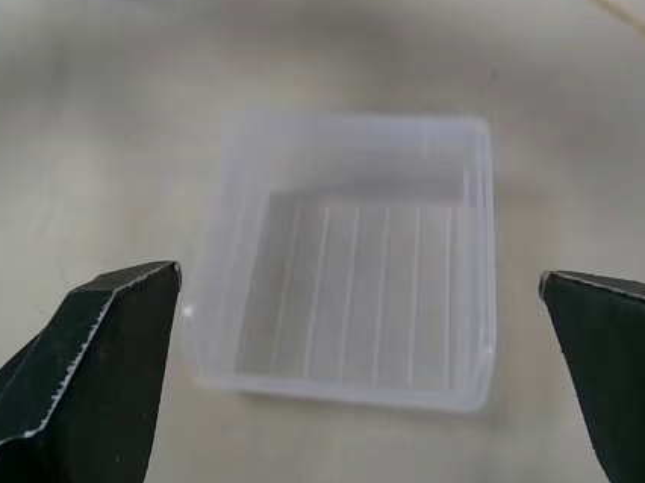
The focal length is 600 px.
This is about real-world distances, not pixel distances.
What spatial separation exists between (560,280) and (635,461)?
0.098 ft

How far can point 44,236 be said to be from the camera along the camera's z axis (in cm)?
27.6

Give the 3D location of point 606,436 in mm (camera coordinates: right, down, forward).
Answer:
(40, 28, 85)

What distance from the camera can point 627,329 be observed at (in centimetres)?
7.9

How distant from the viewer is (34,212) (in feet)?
0.93

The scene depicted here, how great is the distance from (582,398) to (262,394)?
157 mm

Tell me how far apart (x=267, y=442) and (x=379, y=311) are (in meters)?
0.07

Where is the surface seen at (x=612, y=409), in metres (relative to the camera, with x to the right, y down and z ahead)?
(0.040, 0.023, 0.084)

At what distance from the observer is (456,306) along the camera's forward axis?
0.24m

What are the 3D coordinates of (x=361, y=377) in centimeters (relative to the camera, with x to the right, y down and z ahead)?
(1.5, 5.3, 23.3)

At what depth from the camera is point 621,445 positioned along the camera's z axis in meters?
0.08

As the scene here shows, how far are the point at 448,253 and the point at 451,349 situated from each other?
4.3 centimetres

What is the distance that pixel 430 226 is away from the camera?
0.27m

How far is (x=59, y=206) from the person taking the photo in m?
0.28

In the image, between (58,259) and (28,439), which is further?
(58,259)

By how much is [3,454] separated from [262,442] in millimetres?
173

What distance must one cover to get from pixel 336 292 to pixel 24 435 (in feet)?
0.65

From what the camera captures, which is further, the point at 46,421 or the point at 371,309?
the point at 371,309

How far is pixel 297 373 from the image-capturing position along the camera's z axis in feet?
0.77

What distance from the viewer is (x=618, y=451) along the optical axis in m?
0.08
